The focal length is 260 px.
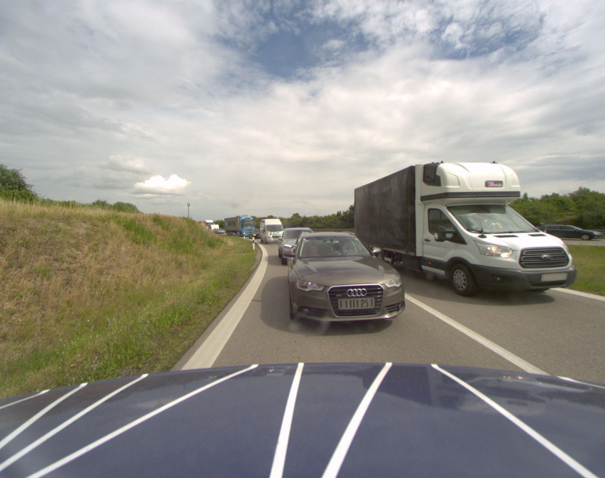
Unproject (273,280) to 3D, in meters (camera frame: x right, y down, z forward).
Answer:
(-0.95, 1.36, 8.61)

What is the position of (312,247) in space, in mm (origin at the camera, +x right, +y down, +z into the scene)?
(237, 187, 5766)

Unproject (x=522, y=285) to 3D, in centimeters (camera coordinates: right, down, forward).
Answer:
(435, 91, 514)

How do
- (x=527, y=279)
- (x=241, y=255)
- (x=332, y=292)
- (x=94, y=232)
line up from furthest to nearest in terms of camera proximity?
(x=241, y=255) → (x=94, y=232) → (x=527, y=279) → (x=332, y=292)

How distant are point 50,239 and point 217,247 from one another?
1277cm

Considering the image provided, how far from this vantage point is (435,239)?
240 inches

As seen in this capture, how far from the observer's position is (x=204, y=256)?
15260mm

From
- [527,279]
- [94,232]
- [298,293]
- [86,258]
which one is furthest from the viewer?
[94,232]

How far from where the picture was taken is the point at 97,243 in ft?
31.2

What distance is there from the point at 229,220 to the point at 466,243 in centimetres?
5706

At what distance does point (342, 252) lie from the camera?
5.94 metres

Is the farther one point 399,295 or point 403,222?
point 403,222

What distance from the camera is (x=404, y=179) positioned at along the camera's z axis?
23.8 ft

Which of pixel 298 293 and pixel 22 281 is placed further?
pixel 22 281

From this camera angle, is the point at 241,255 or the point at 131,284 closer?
the point at 131,284

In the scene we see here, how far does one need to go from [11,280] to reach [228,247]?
17870 mm

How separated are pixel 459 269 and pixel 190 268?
35.2ft

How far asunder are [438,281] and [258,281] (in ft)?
17.0

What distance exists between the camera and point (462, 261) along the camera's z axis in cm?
556

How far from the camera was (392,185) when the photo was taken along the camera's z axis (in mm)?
7706

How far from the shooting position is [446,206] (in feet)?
20.5

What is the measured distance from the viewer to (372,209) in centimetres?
954

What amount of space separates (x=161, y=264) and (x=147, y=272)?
6.51 feet
